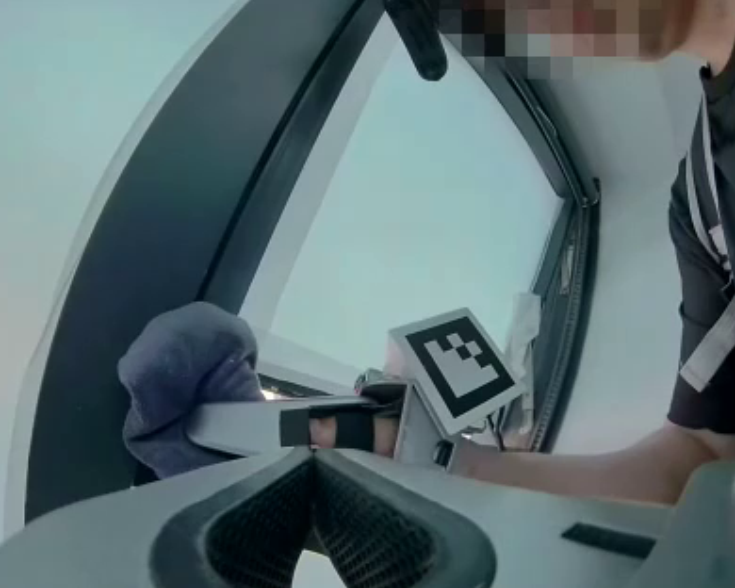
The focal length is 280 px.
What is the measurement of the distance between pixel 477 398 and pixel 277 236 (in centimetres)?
34.2

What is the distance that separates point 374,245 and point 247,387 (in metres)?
0.378

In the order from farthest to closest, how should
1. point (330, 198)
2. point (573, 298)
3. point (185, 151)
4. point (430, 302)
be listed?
point (573, 298), point (430, 302), point (330, 198), point (185, 151)

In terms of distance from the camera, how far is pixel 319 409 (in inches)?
5.46

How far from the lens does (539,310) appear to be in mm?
821

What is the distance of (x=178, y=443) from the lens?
12.6cm

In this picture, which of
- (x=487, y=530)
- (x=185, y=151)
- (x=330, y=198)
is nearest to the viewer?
(x=487, y=530)

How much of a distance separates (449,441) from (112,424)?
0.204 m

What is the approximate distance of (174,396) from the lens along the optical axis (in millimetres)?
126

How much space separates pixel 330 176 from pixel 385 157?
117 mm

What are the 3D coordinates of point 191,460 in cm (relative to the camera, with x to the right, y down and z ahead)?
(-9.7, 9.6, 12.6)

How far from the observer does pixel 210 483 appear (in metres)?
0.065

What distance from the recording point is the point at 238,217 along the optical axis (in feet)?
0.638

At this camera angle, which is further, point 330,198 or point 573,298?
point 573,298

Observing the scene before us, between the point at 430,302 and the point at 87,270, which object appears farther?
the point at 430,302

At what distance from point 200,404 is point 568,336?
90.3 cm

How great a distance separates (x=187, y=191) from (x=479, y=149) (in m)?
0.654

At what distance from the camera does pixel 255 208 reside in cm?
20.4

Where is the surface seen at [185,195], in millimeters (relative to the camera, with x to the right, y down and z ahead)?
(-111, -65, 151)

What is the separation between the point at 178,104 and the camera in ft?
0.459

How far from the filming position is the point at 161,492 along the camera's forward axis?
5.6 centimetres

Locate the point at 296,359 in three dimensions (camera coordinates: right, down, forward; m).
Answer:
(-0.113, 0.107, 0.445)

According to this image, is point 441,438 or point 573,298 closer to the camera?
point 441,438
